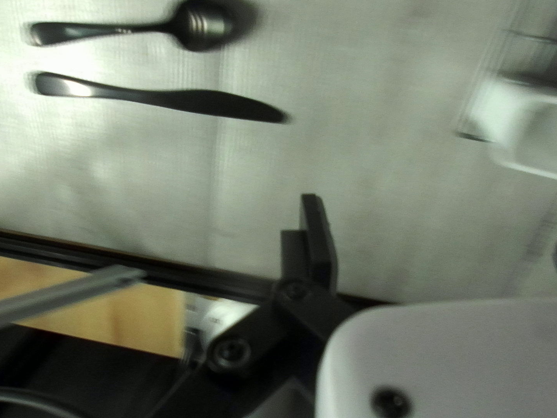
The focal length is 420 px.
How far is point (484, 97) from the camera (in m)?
0.329
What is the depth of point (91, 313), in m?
0.529
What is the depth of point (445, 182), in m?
0.369
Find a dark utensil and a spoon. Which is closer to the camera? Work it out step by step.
Dark utensil: pixel (207, 102), depth ≈ 36.8 cm
Spoon: pixel (200, 23), depth ≈ 31.7 cm
Comparison: 31.7 < 36.8
Answer: spoon
